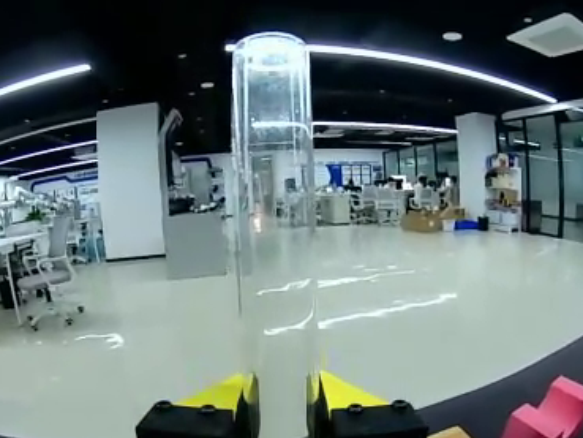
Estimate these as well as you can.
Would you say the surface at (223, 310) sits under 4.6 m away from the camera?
Yes
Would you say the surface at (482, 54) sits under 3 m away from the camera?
No
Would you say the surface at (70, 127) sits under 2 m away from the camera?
No
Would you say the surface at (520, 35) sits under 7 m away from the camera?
Yes
